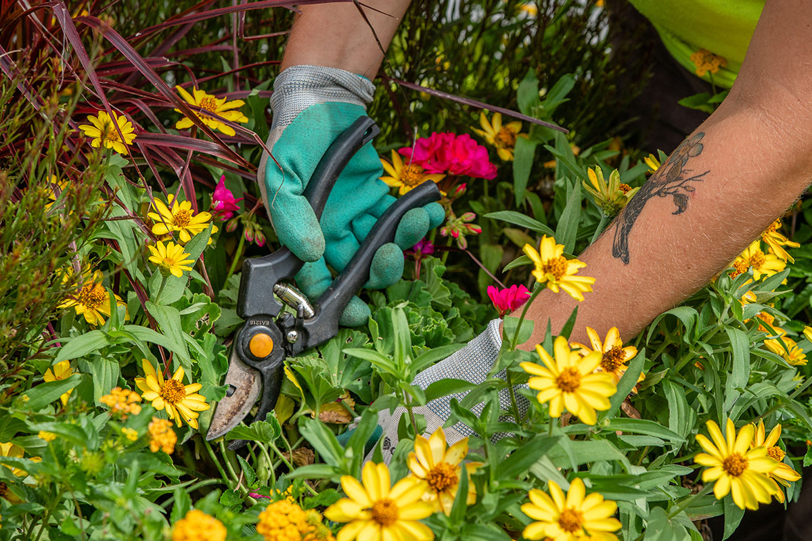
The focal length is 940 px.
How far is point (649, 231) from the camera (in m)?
0.478
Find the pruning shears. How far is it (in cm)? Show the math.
Pixel: (279, 292)
Opposite edges: (214, 438), (379, 129)
Size in pixels = sqrt((379 - 214)**2 + (438 - 129)**2) = 350 px
Physical size ~ 19.7 cm
Depth = focal length * physical size / size in pixels = 940 * 19.7 / 350 = 52.9 cm
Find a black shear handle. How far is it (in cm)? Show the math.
Pixel: (317, 198)
Opposite edges: (243, 318), (365, 117)
Size in pixels = sqrt((365 - 243)**2 + (318 - 117)**2) = 235 px
Physical size ~ 13.3 cm
Depth = focal length * physical size / size in pixels = 940 * 13.3 / 235 = 53.2 cm
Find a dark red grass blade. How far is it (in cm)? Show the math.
Pixel: (476, 104)
Opposite edges: (380, 76), (568, 130)
Size in pixels = sqrt((568 - 380)**2 + (130 - 76)**2) = 196 px
Physical size ~ 12.4 cm
Depth = focal length * physical size / size in pixels = 940 * 12.4 / 196 = 59.5 cm
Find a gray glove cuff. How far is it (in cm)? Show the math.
Pixel: (315, 90)
Opposite edges: (271, 98), (370, 81)
Size in pixels = sqrt((370 - 271)**2 + (98 - 81)**2) = 100 px
Physical size ~ 6.2 cm
Depth = focal length * physical size / size in pixels = 940 * 6.2 / 100 = 58.3 cm
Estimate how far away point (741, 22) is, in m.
0.592
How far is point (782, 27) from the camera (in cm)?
44.2
